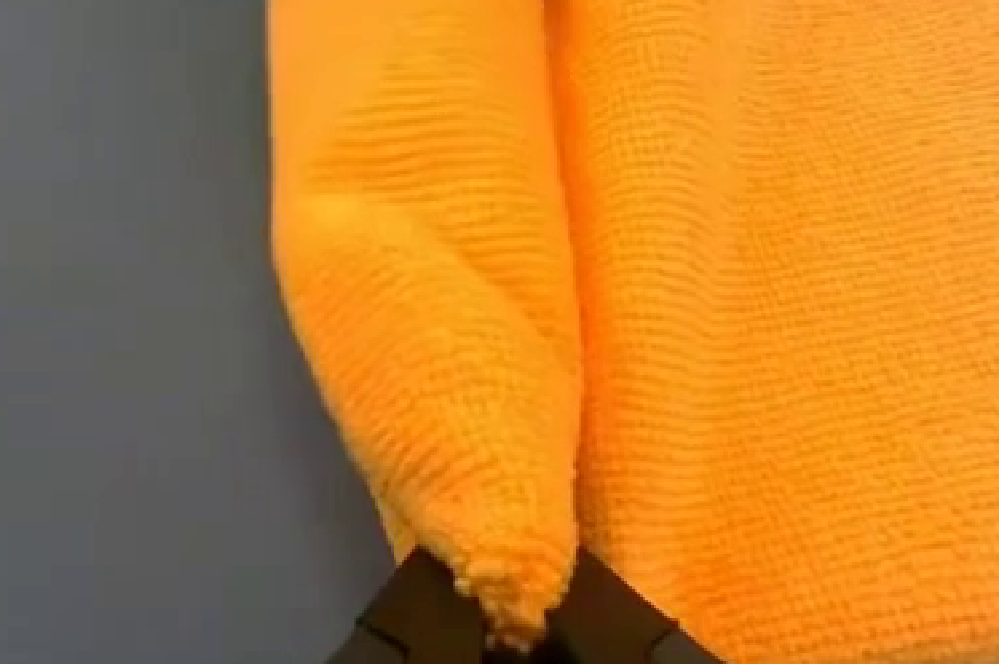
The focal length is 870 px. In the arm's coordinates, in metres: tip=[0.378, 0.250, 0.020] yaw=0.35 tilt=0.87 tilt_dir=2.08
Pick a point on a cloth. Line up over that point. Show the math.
Cloth: at (764, 199)
Spot straight below the gripper: (483, 555)
Gap right in the picture ≈ 0.047 m
Gap up in the picture ≈ 0.058 m
Picture right, in the arm's axes = (cos(yaw), sin(yaw)) = (cos(0.35), sin(0.35)) = (0.939, 0.343)
Picture up, in the arm's axes = (-sin(yaw), cos(yaw)) = (-0.343, 0.939)
Move = gap right * picture right + gap up * picture up = 0.047 * (0.939, 0.343) + 0.058 * (-0.343, 0.939) = (0.024, 0.071) m
New position = tip + move = (0.378, 0.250) + (0.024, 0.071) = (0.402, 0.321) m
Distance to move = sqrt(0.024^2 + 0.071^2) = 0.075 m
Lined up before moving (within 0.02 m)? 0.075 >= 0.02, so no
